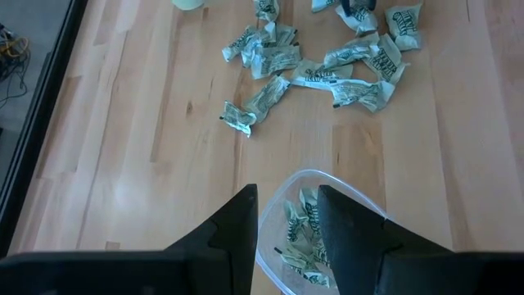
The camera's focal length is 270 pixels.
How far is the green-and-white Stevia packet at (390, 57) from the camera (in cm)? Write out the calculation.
True span ≈ 2.9 cm
Endpoints: (374, 72), (399, 50)
Apparent span = √((399 − 374)² + (72 − 50)²) = 33 px
Distance = focal length × true span ÷ apparent span = 270 × 2.9 ÷ 33 = 23.7 cm
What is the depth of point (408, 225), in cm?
20.7
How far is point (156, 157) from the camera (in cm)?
32.0
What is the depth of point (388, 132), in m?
0.233
